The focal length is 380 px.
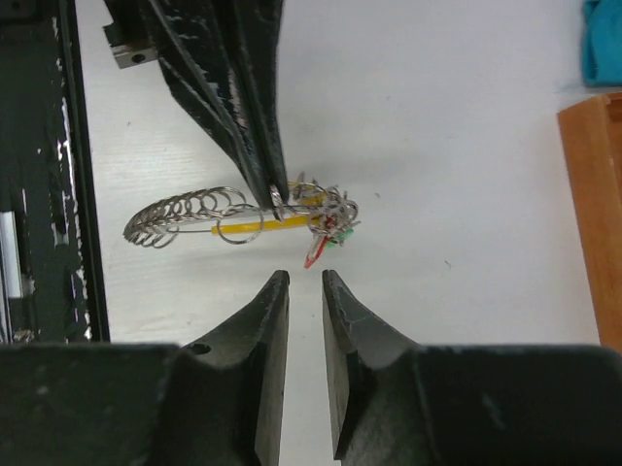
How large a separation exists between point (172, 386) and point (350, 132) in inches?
13.33

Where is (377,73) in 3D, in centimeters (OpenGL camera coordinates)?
(6.3, 15.2, -35.6)

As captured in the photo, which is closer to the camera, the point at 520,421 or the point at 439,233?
the point at 520,421

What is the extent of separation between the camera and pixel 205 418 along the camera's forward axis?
43 millimetres

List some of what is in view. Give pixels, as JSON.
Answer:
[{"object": "keyring", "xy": [255, 225]}]

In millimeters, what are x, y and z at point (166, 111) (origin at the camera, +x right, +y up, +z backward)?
(-125, 107, -328)

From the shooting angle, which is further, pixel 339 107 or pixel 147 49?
pixel 339 107

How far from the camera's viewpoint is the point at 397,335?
0.085 m

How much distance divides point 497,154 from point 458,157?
0.137 ft

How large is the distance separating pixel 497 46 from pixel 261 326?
1.337ft

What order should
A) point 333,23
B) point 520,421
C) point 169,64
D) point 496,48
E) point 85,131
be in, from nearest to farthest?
point 520,421
point 169,64
point 85,131
point 333,23
point 496,48

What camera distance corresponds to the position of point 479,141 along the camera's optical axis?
0.369 meters

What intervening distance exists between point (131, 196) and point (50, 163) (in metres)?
0.069

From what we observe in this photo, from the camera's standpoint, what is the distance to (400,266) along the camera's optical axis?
0.352 m

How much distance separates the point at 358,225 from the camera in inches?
13.68

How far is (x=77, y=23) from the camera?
0.321 meters

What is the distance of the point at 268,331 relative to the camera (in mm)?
86

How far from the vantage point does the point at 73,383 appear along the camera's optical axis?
0.031 meters
